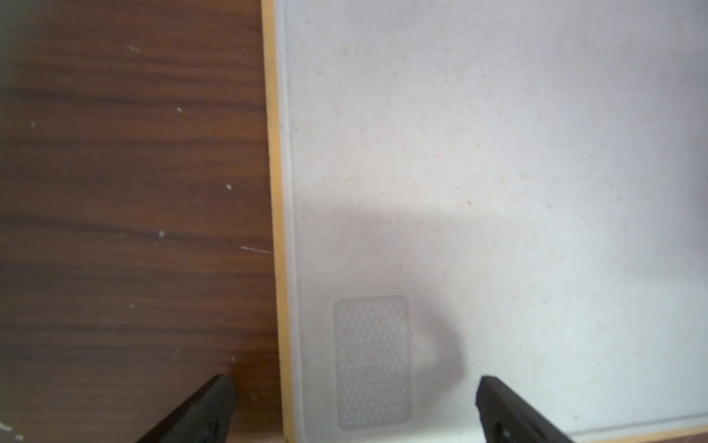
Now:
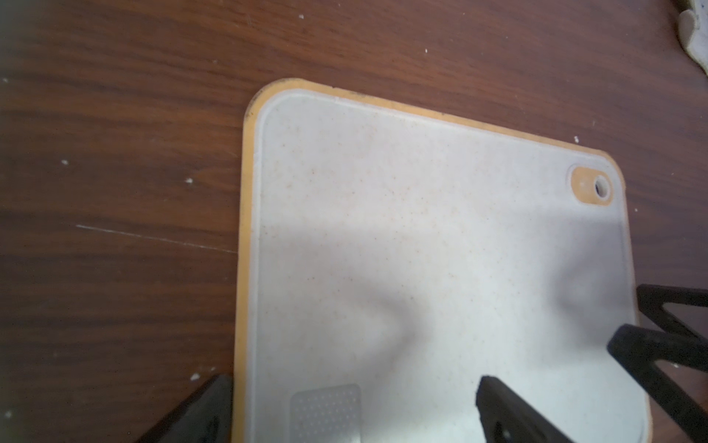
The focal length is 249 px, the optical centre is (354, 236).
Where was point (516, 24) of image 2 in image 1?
out of view
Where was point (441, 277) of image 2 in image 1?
[588, 307]
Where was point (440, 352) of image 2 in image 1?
[577, 387]
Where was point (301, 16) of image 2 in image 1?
out of view
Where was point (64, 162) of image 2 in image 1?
[228, 185]
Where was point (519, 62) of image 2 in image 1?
out of view
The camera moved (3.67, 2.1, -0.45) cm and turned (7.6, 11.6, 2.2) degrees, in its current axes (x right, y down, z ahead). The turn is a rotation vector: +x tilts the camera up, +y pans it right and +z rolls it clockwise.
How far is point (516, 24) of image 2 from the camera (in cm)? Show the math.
Same point in image 1: out of view, so can't triangulate
Depth by eye ≈ 16.9 cm
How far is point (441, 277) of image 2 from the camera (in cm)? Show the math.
Same point in image 1: (588, 307)
Lens distortion: small
With the camera's turn undone = (588, 307) rotated by (-7.6, -11.6, -2.2) degrees = (517, 323)
Shift in x = 517 − 441 = 76 px
Pixels from centre = 517 − 354 = 163 px
Depth = (focal length × move right − pixels from centre × move ahead) / shift = (249 × 3.67 − 163 × (-0.45)) / 76 = (913.83 − (-73.35)) / 76 = 987.18 / 76 = 13.0 cm
